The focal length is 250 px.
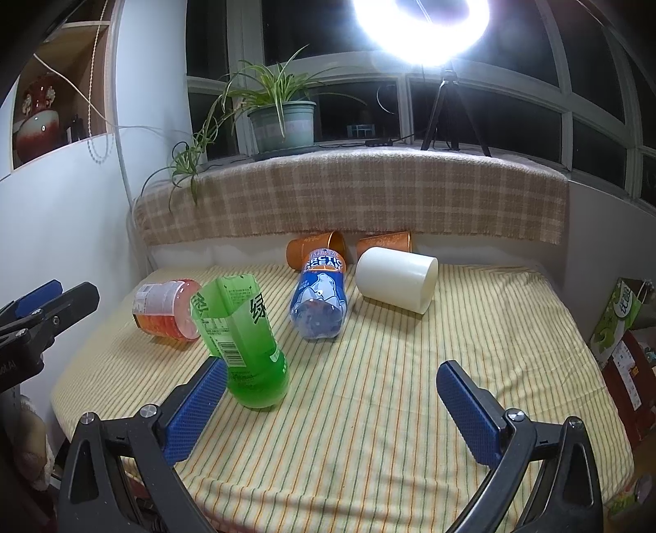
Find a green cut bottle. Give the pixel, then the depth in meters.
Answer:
[242, 340], 0.177 meters

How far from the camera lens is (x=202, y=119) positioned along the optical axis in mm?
700

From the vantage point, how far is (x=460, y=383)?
80mm

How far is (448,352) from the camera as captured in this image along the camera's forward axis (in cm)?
26.0

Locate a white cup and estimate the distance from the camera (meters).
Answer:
[396,279], 0.303 meters

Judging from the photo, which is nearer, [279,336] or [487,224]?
[279,336]

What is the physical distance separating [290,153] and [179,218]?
0.28 metres

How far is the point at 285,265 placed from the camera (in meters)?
0.47

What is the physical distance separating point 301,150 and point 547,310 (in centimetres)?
52.8

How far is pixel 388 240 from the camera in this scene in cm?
38.3

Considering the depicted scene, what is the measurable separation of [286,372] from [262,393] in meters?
0.03

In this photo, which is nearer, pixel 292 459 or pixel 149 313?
pixel 292 459

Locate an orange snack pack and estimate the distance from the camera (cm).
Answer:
[168,308], 26.7 cm

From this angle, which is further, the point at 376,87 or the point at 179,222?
the point at 376,87

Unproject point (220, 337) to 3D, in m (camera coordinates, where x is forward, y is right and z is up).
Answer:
(0.172, -0.082, -0.040)

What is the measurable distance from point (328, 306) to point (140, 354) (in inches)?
11.44

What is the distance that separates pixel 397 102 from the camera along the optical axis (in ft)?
2.87

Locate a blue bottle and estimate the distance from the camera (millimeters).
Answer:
(320, 299), 270 millimeters

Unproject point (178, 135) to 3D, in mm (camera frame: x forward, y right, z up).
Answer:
(590, -478, 463)

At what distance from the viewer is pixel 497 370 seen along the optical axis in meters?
0.22

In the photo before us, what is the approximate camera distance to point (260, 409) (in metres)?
0.22
